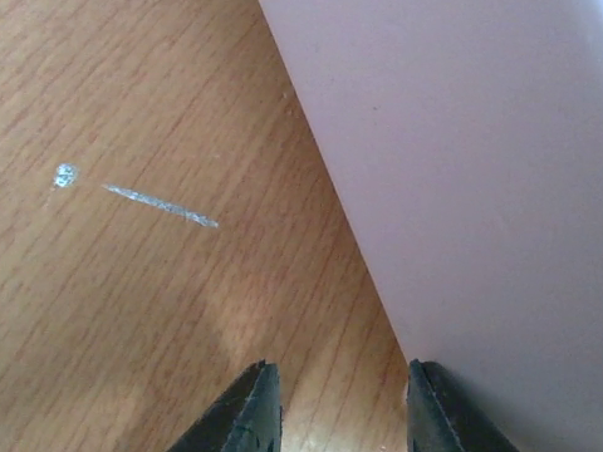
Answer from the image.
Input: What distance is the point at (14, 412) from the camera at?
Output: 8.9 centimetres
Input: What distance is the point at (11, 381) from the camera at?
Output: 9.0 centimetres
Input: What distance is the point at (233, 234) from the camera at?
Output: 11.0 centimetres
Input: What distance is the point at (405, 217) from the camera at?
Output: 8.5 centimetres
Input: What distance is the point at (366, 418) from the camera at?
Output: 11.5 centimetres
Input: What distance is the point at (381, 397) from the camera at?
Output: 11.8 centimetres
